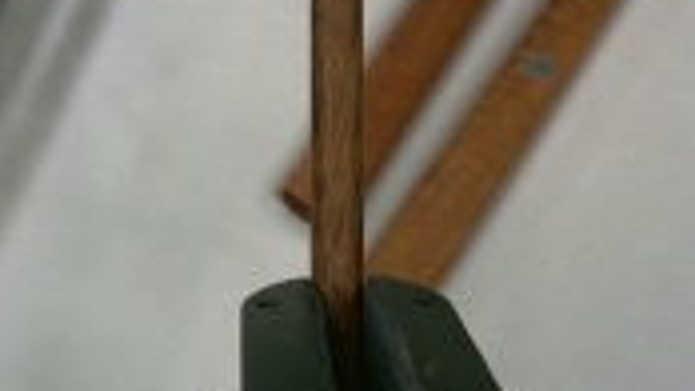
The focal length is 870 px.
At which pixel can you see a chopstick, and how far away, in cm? (337, 69), 9.2 centimetres
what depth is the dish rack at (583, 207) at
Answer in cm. not in frame
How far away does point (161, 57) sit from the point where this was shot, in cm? 19.8
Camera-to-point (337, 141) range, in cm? 9.2
